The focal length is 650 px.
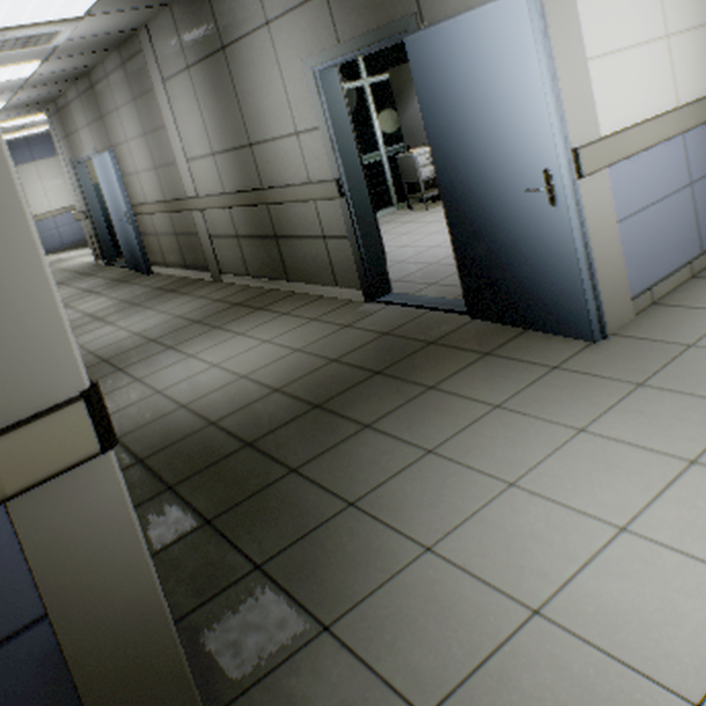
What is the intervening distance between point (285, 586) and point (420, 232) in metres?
6.03

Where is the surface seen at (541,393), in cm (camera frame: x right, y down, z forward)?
(98, 18, 363)

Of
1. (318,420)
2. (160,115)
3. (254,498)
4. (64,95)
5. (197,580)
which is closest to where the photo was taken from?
(197,580)

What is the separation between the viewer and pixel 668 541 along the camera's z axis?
2.47 meters

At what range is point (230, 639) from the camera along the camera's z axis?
2528 millimetres

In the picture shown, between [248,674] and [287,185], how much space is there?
15.1 ft

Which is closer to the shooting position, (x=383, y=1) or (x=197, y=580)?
(x=197, y=580)

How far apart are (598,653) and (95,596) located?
4.77 feet

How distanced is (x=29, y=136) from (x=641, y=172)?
17.3 meters

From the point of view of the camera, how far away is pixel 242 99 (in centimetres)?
619

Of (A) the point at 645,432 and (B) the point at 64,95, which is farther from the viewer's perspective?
(B) the point at 64,95

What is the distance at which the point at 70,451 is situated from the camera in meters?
1.78

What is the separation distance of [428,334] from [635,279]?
1.40 metres

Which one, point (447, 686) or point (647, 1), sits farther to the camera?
point (647, 1)

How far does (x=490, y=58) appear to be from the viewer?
3627mm

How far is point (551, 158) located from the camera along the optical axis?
3.60 metres

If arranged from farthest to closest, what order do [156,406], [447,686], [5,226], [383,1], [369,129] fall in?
[369,129] → [156,406] → [383,1] → [447,686] → [5,226]

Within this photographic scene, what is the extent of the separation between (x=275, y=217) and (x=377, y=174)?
359 cm

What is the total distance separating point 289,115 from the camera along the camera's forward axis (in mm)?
5689

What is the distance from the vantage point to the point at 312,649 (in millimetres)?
2399

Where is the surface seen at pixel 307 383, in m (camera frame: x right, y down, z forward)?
(-0.32, 0.17, 4.52)

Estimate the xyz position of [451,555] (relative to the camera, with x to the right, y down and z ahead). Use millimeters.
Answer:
(357, 729, 2660)

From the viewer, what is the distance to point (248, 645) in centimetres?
248
